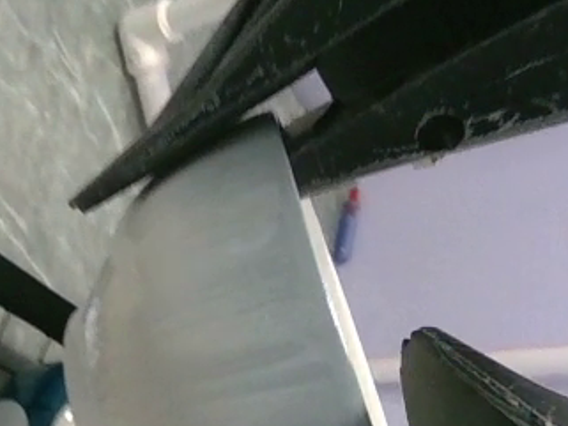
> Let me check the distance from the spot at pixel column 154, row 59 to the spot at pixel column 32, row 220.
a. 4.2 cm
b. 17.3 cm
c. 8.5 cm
b
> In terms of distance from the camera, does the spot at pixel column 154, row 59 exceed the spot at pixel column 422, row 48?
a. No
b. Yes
b
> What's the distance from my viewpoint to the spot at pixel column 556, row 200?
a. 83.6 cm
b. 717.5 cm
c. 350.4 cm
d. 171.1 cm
a
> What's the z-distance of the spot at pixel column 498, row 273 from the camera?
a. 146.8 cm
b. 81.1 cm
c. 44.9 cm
b
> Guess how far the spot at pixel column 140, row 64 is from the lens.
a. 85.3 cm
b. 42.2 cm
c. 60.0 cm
c
